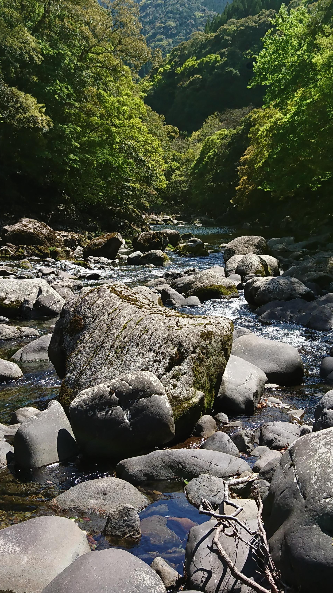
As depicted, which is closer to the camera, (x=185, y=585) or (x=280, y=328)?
(x=185, y=585)

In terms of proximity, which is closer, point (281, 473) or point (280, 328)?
point (281, 473)

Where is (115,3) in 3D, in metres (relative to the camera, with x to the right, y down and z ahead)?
(-3.05, -17.55, 28.98)

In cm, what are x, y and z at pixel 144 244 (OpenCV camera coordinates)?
(-101, -241, 2331)

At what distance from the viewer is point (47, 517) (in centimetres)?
399

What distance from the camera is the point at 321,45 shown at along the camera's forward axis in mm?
25047

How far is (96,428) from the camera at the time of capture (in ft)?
17.5

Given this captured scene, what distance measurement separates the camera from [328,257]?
1647 centimetres

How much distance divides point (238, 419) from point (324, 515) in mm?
3018

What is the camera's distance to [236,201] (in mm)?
40847

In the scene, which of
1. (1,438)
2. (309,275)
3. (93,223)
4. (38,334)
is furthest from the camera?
(93,223)

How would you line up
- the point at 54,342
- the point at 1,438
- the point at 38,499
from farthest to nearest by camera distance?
the point at 54,342, the point at 1,438, the point at 38,499

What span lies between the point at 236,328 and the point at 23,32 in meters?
21.8

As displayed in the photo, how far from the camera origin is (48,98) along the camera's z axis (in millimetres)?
27288

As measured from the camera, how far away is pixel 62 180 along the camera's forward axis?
28.7m

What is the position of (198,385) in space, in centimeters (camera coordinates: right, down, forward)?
(37, 99, 607)

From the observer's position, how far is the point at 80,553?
3781 mm

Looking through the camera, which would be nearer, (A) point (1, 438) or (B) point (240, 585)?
(B) point (240, 585)

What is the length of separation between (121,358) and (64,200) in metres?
24.8

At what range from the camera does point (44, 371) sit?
7963 millimetres

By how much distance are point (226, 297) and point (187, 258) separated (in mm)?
8268

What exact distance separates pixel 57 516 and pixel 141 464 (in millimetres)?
1077

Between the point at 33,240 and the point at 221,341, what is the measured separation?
1588cm
